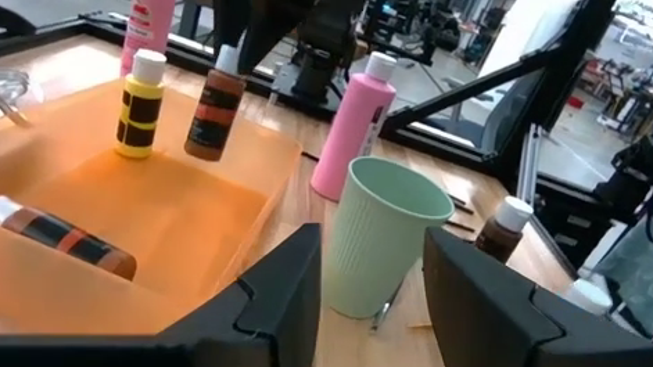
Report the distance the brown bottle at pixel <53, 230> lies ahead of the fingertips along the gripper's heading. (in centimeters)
Around 15.4 centimetres forward.

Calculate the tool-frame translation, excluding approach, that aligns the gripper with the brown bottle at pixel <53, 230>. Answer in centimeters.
It's 18.6 centimetres left and 7.3 centimetres down in the gripper's frame.

